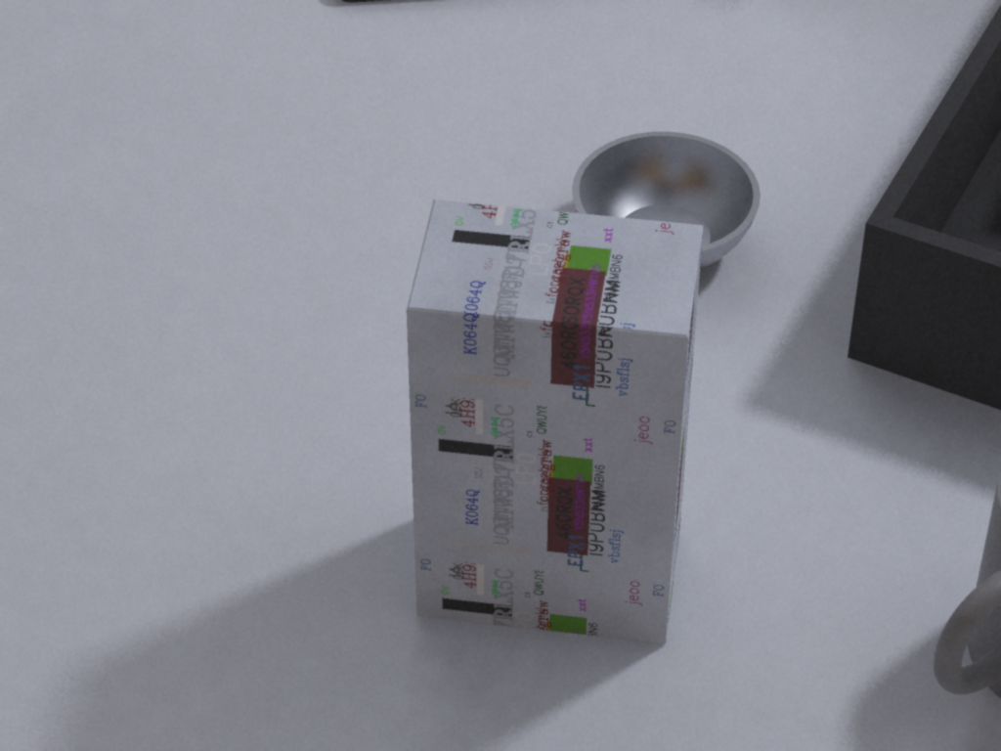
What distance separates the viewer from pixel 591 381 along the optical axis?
865 mm

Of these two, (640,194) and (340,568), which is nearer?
(340,568)

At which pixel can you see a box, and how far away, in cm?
(550, 417), 88.0 cm

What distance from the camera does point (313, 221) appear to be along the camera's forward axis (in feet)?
3.697

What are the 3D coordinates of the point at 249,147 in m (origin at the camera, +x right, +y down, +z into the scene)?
(-0.114, -0.104, 1.163)

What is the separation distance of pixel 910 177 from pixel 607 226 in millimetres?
201

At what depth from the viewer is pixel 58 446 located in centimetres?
103.0

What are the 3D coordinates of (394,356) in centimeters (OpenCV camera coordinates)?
(-4.4, -0.8, 106.7)

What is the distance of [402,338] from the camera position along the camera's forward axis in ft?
3.525

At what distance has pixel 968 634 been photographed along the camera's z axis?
2.898 feet

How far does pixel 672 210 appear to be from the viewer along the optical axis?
1.126 m

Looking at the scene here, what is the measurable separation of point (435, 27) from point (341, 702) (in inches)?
16.07

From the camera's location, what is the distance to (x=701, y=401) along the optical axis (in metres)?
1.048

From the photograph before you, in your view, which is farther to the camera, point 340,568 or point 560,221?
point 340,568

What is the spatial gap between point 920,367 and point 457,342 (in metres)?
0.267

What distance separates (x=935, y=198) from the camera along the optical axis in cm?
108.3

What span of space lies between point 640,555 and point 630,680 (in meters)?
0.052

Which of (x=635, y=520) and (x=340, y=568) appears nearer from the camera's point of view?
(x=635, y=520)
